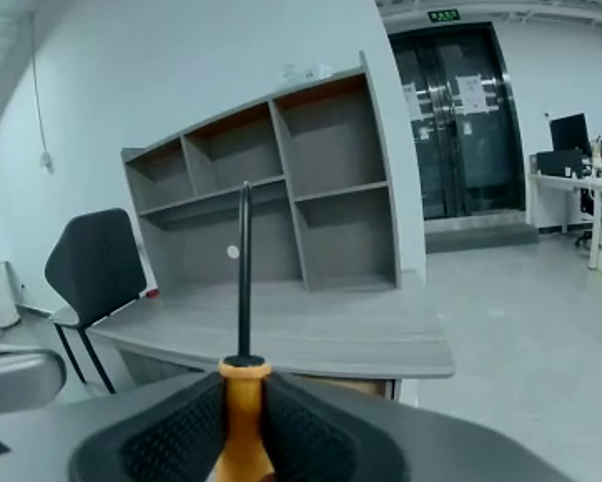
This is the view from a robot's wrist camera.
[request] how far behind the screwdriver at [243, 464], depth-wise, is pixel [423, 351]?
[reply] 13 inches
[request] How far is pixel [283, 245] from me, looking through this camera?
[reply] 34 inches
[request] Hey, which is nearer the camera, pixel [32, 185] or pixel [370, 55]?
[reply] Pixel [370, 55]
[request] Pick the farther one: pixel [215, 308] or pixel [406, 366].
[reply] Pixel [215, 308]
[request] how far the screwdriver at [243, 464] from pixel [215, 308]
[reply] 27 inches
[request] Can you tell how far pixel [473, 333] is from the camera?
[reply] 54 inches
